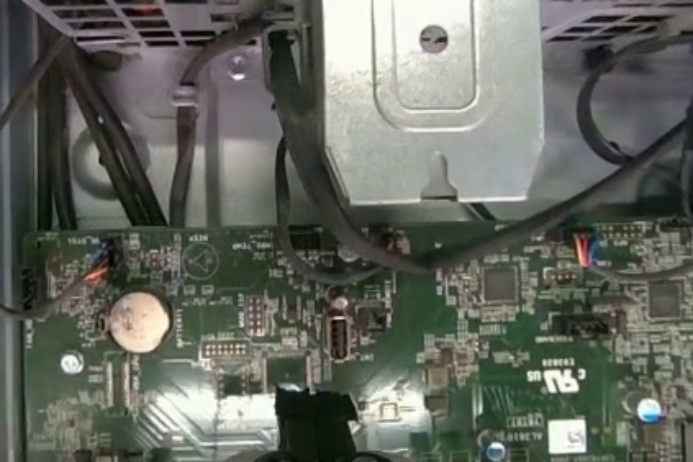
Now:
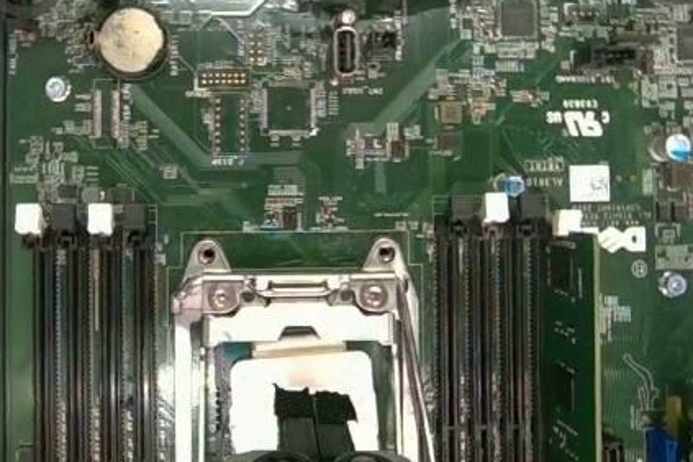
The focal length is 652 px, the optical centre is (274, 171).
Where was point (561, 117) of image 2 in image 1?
[540, 375]
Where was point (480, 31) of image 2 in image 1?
[465, 297]
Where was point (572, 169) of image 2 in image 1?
[551, 424]
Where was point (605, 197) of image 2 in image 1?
[581, 448]
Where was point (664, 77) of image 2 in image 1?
[637, 335]
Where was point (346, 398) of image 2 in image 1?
out of view
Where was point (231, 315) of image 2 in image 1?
out of view
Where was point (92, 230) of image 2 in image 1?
out of view
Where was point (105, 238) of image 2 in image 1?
out of view
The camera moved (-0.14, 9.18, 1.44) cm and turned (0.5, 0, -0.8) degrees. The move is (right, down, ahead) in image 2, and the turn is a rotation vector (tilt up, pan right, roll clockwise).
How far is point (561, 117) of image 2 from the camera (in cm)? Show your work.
Same point in image 1: (540, 375)
Lens distortion: small
Without the rotation = (540, 375) rotated by (-0.5, 0, 0.8) degrees = (538, 385)
Shift in y = 385 - 117 = 268 px
Pixels from centre = 385 - 171 = 214 px
Depth = (focal length × move down - pixels from centre × move ahead) / shift = (652 × 9.18 - 214 × 1.44) / 268 = (5985.36 - 308.16) / 268 = 5677.2 / 268 = 21.2 cm
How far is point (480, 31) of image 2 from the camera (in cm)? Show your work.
Same point in image 1: (465, 297)
Lens distortion: small
Without the rotation = (465, 297) rotated by (-0.5, 0, 0.8) degrees = (464, 306)
Shift in y = 306 - 31 = 275 px
Pixels from centre = 306 - 171 = 135 px
Depth = (focal length × move down - pixels from centre × move ahead) / shift = (652 × 9.18 - 135 × 1.44) / 275 = (5985.36 - 194.4) / 275 = 5790.96 / 275 = 21.1 cm
